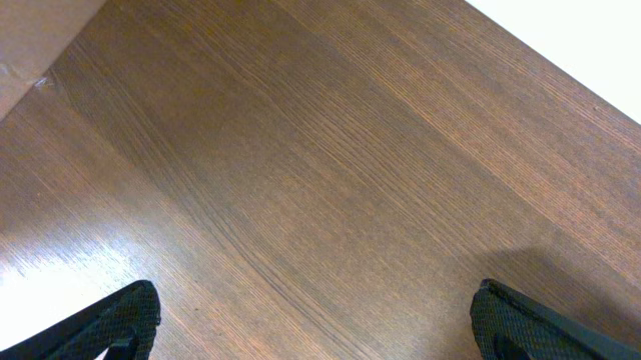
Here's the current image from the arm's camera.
In camera coordinates, the surface at 147,263 has a depth of 39.9 cm.
The z-distance from the camera to the surface at 191,181 is 40.4 cm.
Relative to the camera, the surface at 577,285 sits at a depth of 35.6 cm.
Looking through the camera, the surface at 591,254 is about 35.8 cm away.
